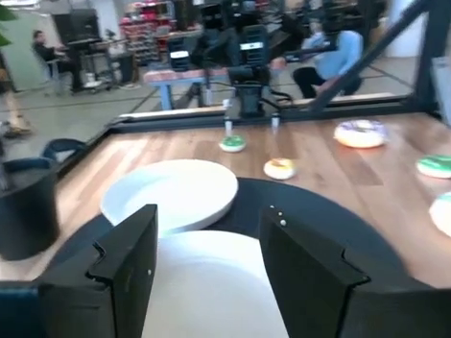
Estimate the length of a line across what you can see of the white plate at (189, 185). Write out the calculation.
Physical size ≈ 19.2 cm
Edges: (101, 210), (237, 185)
Apparent size = sqrt((237 - 101)^2 + (210 - 185)^2) = 138 px
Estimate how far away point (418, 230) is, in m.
0.344
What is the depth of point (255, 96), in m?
0.719
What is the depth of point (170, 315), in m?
0.278
